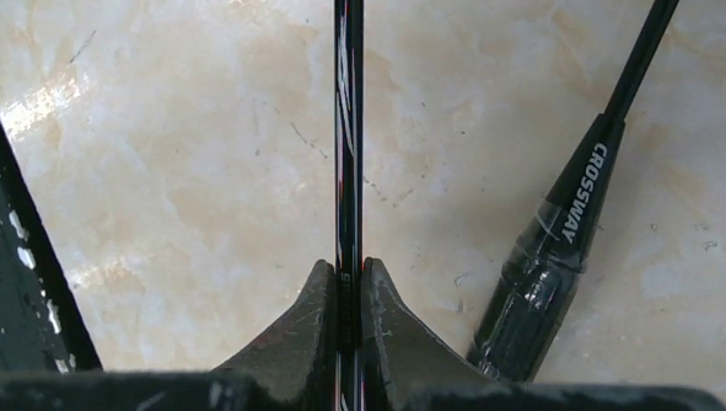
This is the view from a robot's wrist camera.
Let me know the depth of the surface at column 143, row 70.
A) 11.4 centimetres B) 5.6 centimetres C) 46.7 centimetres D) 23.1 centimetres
D
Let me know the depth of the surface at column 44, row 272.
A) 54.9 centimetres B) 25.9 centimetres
B
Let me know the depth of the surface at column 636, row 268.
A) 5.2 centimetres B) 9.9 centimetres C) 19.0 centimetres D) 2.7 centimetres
C
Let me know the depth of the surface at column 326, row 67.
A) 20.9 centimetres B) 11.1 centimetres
A
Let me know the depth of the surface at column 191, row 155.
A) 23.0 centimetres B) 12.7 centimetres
A
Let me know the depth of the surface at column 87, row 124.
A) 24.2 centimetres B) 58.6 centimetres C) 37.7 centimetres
A
